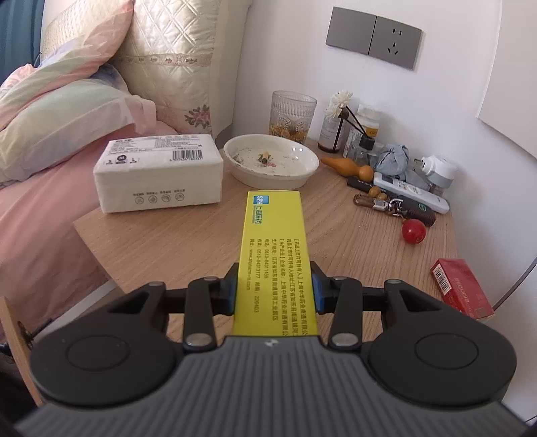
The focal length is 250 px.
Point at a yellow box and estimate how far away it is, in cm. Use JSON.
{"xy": [275, 269], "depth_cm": 11.8}
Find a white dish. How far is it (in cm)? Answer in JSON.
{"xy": [272, 161], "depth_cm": 36.5}
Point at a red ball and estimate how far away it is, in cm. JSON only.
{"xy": [413, 231], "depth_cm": 25.9}
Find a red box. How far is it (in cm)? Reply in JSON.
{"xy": [463, 289], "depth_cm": 18.8}
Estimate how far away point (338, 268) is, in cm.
22.5
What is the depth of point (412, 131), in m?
0.392
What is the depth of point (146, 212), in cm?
24.0
